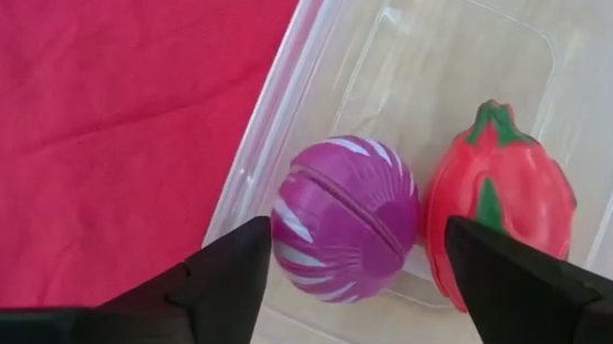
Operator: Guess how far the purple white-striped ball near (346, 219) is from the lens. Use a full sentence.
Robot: The camera sees the purple white-striped ball near (346, 219) at a depth of 102 millimetres.
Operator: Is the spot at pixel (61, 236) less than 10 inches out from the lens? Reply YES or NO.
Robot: YES.
